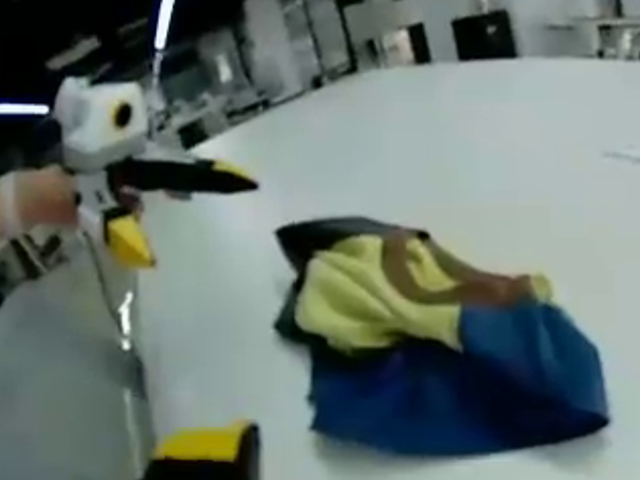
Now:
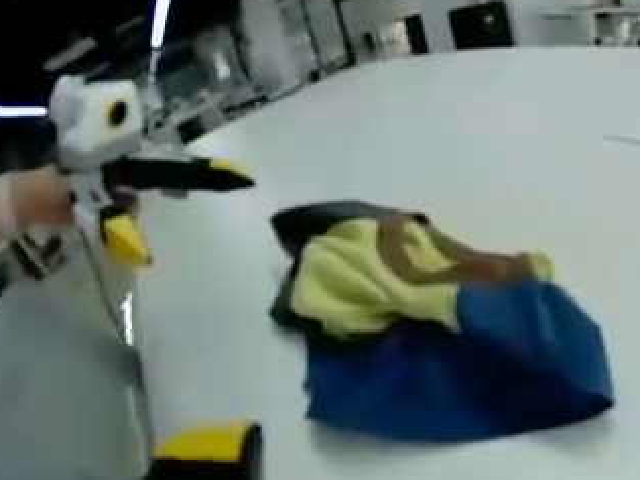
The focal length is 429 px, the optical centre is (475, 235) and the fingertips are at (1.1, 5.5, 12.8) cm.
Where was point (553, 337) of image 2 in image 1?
[553, 360]
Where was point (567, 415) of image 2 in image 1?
[565, 433]
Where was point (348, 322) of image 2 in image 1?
[353, 338]
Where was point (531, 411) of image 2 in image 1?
[530, 429]
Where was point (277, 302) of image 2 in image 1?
[282, 315]
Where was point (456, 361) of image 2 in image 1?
[458, 380]
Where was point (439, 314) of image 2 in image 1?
[442, 333]
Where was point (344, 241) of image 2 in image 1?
[349, 257]
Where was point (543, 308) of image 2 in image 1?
[543, 330]
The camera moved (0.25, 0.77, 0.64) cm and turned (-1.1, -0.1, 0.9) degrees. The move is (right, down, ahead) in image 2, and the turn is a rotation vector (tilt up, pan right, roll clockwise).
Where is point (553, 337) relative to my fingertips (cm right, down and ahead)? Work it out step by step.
In image 1: (553, 360)
Lens distortion: too large to triangulate
Estimated depth ≈ 20.3 cm
Right of the camera ≈ 3.8 cm
Down from the camera ≈ 5.0 cm
From the fingertips = (right, down, depth) - fingertips = (3.8, 5.0, 20.3) - (1.1, 5.5, 12.8) = (2.7, -0.5, 7.5) cm
Would closing now pinch that exact spot? no
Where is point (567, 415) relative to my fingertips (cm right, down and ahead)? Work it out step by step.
In image 1: (565, 433)
Lens distortion: too large to triangulate
Estimated depth ≈ 20.4 cm
Right of the camera ≈ 4.8 cm
Down from the camera ≈ 9.3 cm
From the fingertips = (right, down, depth) - fingertips = (4.8, 9.3, 20.4) - (1.1, 5.5, 12.8) = (3.7, 3.8, 7.6) cm
Would closing now pinch that exact spot? no
